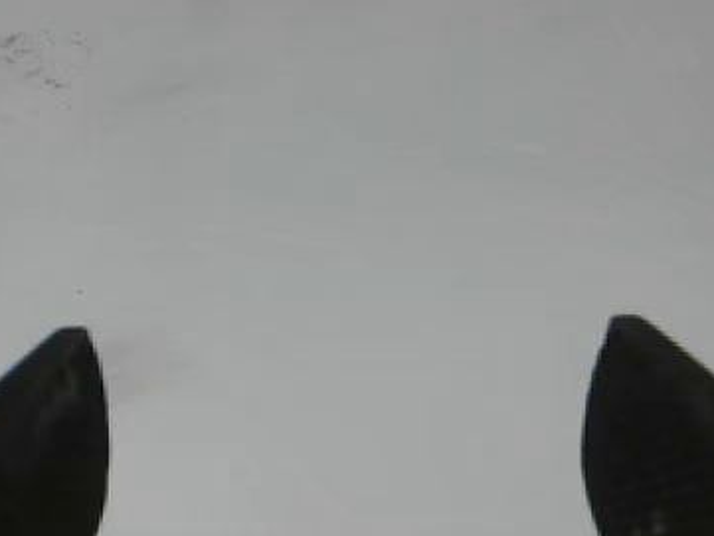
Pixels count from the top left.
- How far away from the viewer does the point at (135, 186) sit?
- approximately 42.4 cm
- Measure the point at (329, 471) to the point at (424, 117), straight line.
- approximately 17.3 cm
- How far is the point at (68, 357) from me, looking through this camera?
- approximately 10.7 cm
